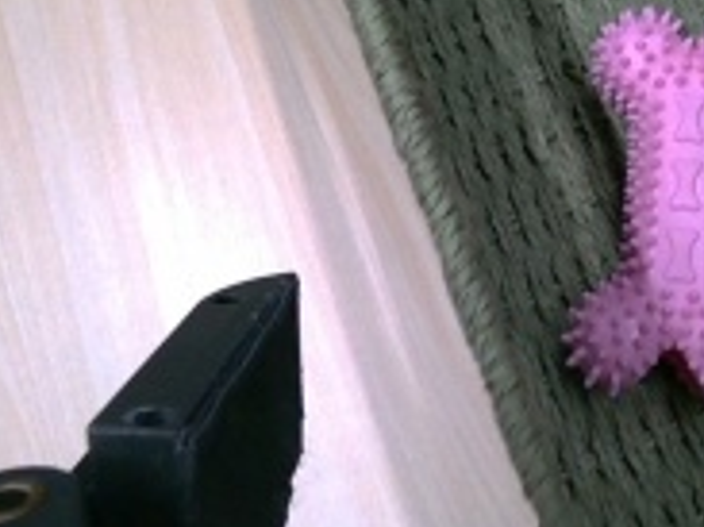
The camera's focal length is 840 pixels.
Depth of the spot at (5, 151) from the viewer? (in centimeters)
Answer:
33.3
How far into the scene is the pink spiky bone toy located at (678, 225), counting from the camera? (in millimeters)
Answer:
225
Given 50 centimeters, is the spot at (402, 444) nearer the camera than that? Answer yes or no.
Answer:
Yes.
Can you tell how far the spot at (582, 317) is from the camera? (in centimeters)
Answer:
22.8
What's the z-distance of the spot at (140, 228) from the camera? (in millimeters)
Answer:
309
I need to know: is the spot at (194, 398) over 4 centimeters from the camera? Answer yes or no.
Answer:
Yes.
